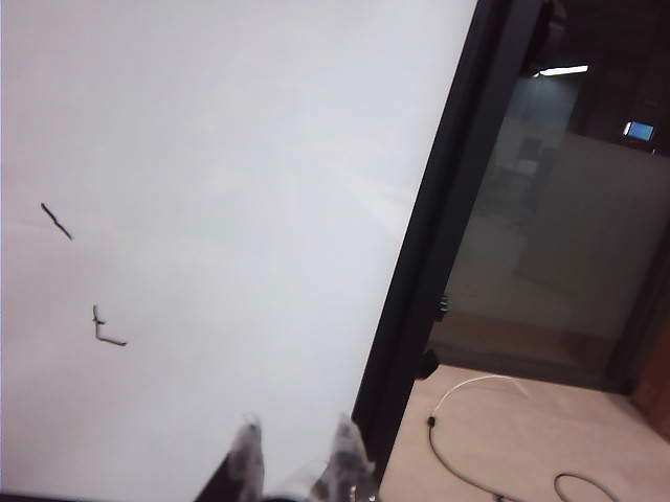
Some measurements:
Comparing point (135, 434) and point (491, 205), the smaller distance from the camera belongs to point (135, 434).
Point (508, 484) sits 1.64 m from the camera.
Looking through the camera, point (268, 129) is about 0.31 m away.
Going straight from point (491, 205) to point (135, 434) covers 2.03 m.
